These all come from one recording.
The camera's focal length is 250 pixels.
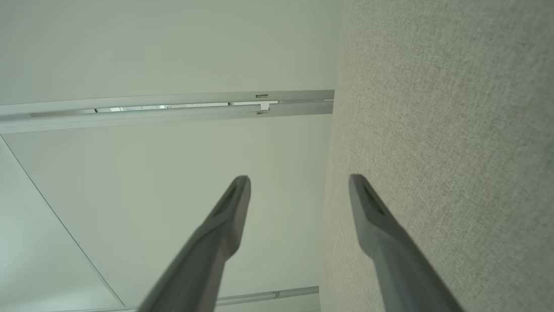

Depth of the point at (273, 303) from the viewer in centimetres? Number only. 124.0
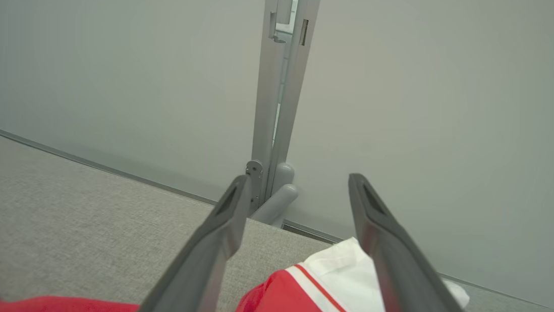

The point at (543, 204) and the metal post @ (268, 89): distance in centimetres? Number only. 52.3
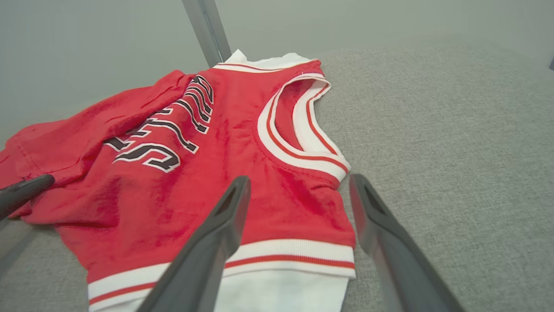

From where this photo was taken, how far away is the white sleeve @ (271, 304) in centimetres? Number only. 12.6
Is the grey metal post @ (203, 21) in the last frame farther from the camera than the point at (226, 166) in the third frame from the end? Nope.
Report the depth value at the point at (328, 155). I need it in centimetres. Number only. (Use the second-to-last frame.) 47.5
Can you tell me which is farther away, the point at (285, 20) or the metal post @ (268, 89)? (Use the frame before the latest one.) metal post @ (268, 89)
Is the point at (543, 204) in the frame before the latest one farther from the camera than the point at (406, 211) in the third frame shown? Yep.
